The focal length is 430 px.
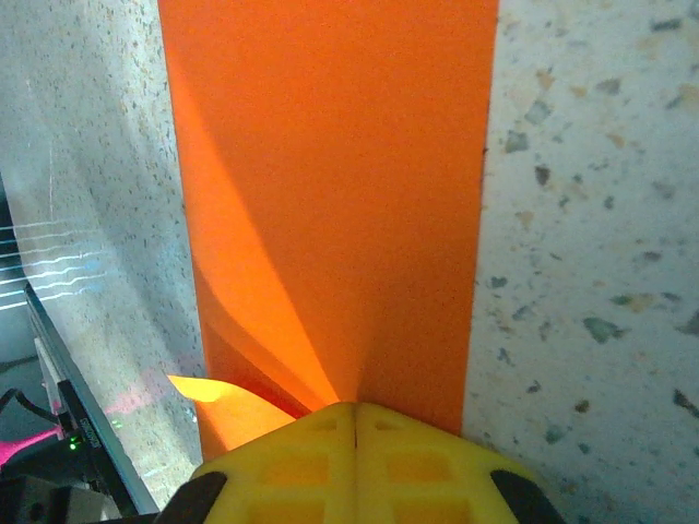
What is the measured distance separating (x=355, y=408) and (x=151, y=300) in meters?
0.133

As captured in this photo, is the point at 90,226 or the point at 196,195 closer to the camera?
the point at 196,195

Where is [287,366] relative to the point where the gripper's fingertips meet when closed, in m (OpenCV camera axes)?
(-0.018, -0.009, 0.016)

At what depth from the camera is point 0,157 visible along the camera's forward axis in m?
0.461

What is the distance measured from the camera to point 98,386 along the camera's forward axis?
1.078 feet

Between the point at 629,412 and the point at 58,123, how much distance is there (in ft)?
0.956

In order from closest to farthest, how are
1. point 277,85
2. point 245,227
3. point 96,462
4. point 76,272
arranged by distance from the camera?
point 277,85 < point 245,227 < point 76,272 < point 96,462

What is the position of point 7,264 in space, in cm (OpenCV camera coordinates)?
(-45.8, -0.2, 56.3)

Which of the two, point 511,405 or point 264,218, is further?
point 264,218

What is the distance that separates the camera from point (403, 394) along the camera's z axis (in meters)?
0.082

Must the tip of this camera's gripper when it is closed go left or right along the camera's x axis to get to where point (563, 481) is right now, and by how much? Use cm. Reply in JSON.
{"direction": "right", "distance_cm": 3.0}

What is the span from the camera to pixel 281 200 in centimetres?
9.5

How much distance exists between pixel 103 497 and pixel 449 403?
0.591ft

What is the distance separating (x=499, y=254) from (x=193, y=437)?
0.167m

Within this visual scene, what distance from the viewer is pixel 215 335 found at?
0.457 ft

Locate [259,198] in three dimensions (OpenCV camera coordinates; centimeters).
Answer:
(-2.2, -1.6, 10.1)

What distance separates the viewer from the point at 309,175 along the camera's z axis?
0.086 m

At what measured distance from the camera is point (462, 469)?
0.208ft

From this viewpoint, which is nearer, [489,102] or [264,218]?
[489,102]

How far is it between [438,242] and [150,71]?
11.9 centimetres

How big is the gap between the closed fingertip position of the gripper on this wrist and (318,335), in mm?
21

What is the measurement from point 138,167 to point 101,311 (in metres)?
0.143

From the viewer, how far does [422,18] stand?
61mm

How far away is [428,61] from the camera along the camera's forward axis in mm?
62

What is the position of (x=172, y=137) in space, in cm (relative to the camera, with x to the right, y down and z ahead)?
(-5.7, -4.1, 13.4)

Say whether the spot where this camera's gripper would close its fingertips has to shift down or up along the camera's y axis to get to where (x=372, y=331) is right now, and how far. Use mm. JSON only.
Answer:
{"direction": "up", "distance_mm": 22}

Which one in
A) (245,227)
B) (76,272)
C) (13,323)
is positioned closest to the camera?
(245,227)
